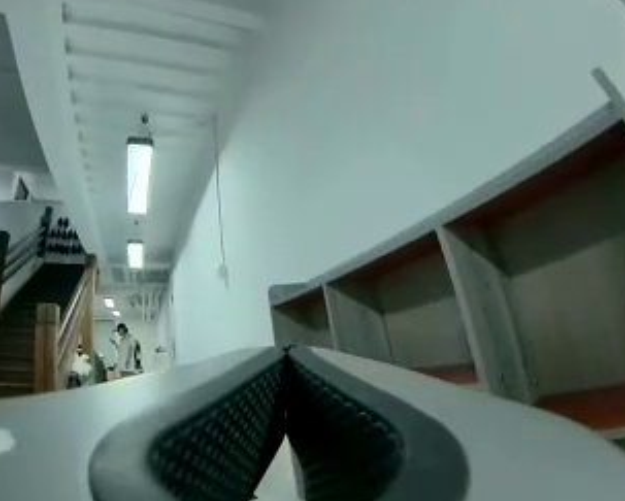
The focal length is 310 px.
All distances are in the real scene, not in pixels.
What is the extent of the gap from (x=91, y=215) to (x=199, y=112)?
1.988m

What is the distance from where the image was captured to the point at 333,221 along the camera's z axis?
2.899 feet

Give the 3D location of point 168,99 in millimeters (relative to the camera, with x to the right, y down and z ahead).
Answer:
(-1056, -1081, 1959)

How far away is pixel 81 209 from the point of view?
2.759m

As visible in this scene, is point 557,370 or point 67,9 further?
point 67,9

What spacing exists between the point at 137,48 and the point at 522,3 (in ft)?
6.584

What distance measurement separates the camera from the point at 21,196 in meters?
4.556

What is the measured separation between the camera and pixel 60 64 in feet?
4.418

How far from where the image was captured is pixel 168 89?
73.54 inches

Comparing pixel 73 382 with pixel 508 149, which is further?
pixel 73 382

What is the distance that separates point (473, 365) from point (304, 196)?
71.4 cm

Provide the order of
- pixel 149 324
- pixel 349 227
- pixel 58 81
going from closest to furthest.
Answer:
pixel 349 227 < pixel 58 81 < pixel 149 324

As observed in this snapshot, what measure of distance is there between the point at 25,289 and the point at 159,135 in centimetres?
369.1

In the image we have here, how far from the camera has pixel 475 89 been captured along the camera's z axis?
475 millimetres

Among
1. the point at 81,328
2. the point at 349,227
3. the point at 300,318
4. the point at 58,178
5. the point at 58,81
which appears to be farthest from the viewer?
the point at 81,328

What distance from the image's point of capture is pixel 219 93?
6.635ft

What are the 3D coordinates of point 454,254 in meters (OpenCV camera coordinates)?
(0.190, 0.009, 0.404)

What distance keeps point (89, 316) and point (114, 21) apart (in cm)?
345.8

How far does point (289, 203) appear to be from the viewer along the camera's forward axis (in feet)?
3.666

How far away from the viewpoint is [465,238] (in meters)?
0.426

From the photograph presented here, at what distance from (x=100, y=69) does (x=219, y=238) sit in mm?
1393

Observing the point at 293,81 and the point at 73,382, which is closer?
the point at 293,81

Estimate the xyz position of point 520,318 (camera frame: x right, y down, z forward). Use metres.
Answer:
(0.310, 0.109, 0.426)
